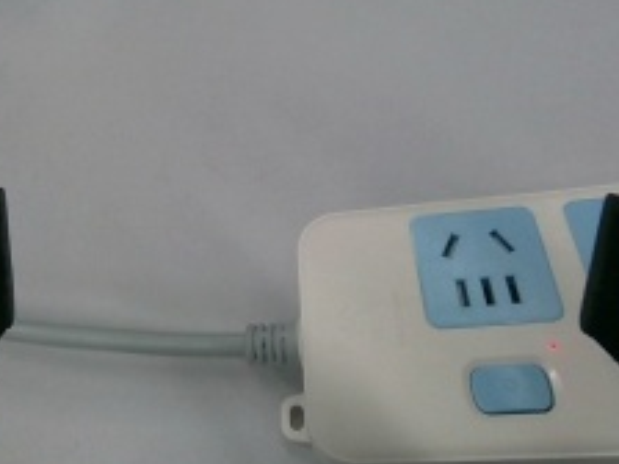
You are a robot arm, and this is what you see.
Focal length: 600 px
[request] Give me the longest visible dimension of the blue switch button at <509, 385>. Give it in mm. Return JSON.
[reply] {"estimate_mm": 18}
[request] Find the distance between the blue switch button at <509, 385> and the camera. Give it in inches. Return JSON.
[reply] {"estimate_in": 5.7}
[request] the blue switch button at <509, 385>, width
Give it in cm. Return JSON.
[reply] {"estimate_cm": 1.1}
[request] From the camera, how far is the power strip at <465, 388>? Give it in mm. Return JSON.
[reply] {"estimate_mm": 147}
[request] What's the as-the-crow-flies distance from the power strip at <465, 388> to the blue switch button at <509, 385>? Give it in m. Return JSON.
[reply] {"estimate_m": 0.010}
